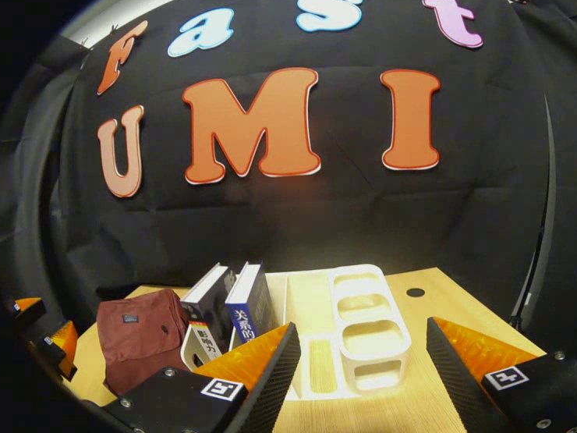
The distance of pixel (502, 112) from the white bookshelf at (365, 334) is about 29 inches.
The distance of pixel (380, 359) from pixel (510, 289) is about 29 inches.
The distance of pixel (333, 370) from pixel (224, 226) is about 18 inches.
